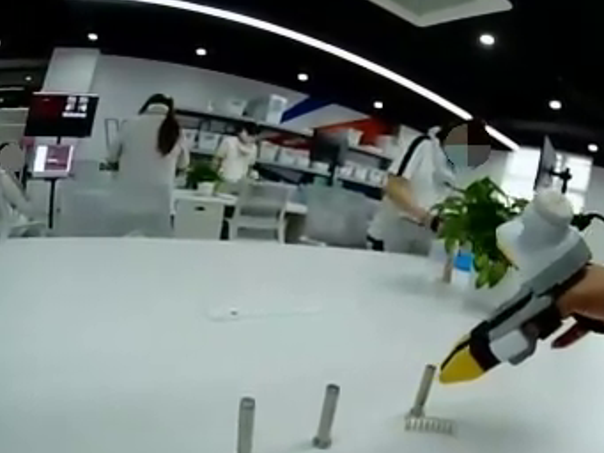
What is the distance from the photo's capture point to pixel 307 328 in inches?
21.69

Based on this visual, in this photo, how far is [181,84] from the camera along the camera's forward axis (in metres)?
5.317

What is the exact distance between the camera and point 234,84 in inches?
223.36

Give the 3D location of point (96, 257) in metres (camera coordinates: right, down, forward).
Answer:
(-0.476, 0.045, 0.773)

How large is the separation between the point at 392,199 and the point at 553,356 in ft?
4.124

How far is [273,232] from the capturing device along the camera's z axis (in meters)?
3.358

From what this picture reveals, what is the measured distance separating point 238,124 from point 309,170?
52.45 inches

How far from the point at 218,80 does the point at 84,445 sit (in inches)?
236.41

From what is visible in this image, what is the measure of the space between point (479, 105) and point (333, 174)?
102.23 inches

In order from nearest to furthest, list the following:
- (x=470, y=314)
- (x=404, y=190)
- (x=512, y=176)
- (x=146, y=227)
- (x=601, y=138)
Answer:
(x=470, y=314) < (x=146, y=227) < (x=404, y=190) < (x=601, y=138) < (x=512, y=176)

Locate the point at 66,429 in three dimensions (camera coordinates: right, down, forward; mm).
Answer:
(-208, 149, 235)

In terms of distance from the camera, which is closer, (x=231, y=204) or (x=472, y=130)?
(x=472, y=130)

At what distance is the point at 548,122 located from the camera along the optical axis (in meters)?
4.621

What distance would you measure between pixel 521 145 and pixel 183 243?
19.292 feet

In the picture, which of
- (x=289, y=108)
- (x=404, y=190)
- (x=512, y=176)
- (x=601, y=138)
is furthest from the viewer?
(x=289, y=108)

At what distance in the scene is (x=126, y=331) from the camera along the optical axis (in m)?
0.440

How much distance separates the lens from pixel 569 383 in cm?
45.0

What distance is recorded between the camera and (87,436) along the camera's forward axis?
23.4cm

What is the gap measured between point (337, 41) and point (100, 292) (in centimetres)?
433.5

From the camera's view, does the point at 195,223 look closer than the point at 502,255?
No

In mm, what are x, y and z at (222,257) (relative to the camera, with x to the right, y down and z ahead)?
(-207, 74, 956)

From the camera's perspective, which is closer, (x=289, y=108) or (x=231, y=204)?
(x=231, y=204)

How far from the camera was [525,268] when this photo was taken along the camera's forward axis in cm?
26.5
